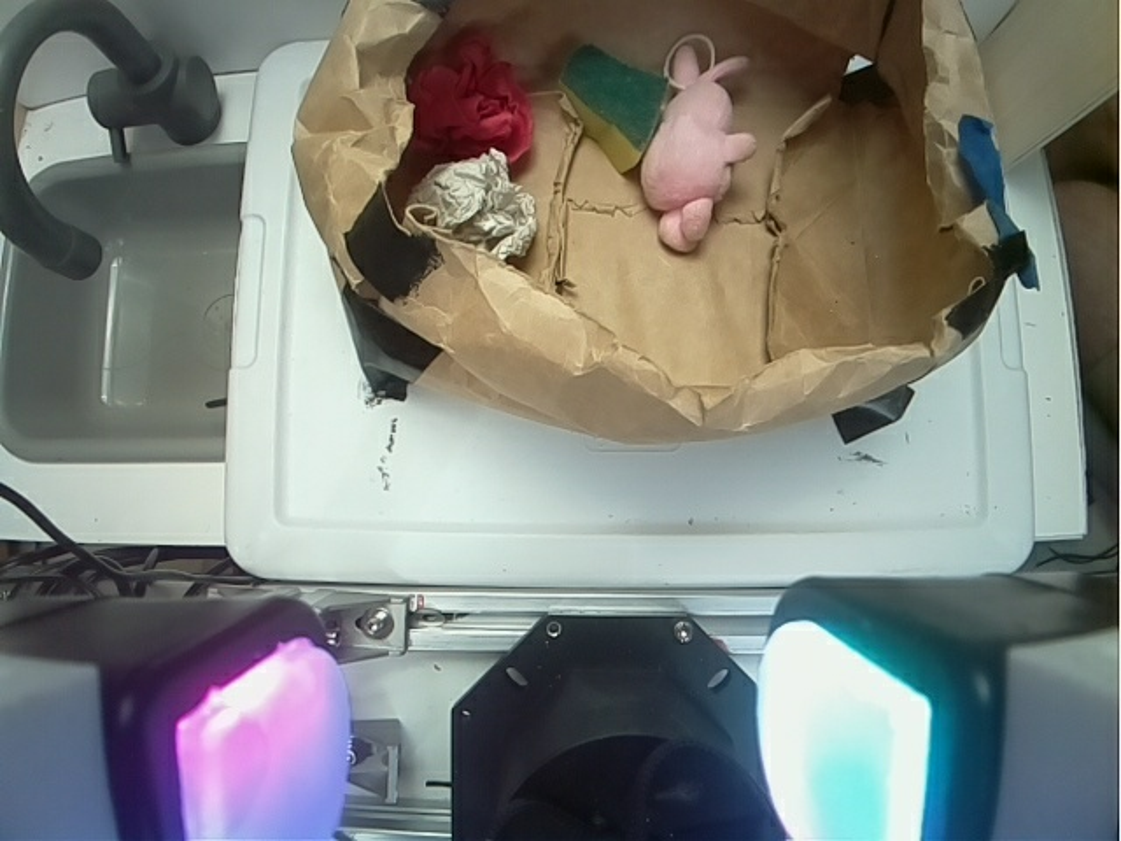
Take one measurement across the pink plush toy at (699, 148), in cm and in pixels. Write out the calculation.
True size ≈ 9.6 cm
Endpoints: (674, 251), (721, 62)
Size in pixels = √((721 - 674)² + (251 - 62)²) = 195 px
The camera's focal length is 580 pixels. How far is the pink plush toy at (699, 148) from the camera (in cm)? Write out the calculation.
Distance = focal length × true size / size in pixels = 580 × 9.6 / 195 = 28.6 cm
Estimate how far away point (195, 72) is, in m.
0.308
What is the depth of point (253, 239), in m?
0.308
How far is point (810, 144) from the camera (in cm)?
28.7
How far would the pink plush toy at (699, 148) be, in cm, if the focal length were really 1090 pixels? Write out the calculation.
Distance = focal length × true size / size in pixels = 1090 × 9.6 / 195 = 53.7 cm
